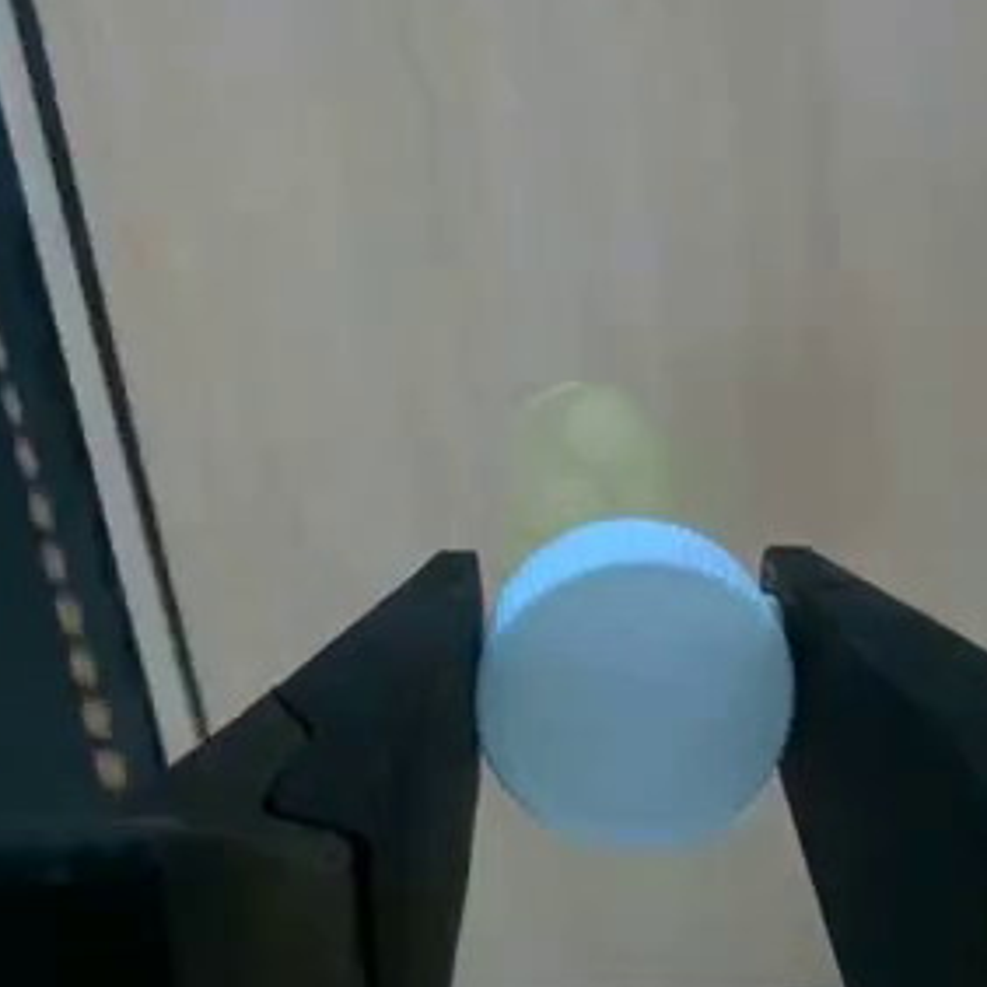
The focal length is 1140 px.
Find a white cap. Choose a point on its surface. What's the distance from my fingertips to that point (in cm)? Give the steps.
Where the fingertips would meet: pixel (620, 605), depth ~ 11.0 cm
White cap: pixel (631, 659), depth ~ 8.8 cm
Forward = object depth - fingertip depth = 8.8 - 11.0 = -2.2 cm
Right of the fingertips ~ -0.1 cm
Down from the fingertips ~ 0.0 cm
Distance = sqrt(forward**2 + right**2 + down**2) = sqrt((-2.2)**2 + (-0.1)**2 + 0.0**2) = 2.2 cm
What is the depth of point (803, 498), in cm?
18.0
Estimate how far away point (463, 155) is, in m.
0.192
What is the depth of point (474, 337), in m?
0.195
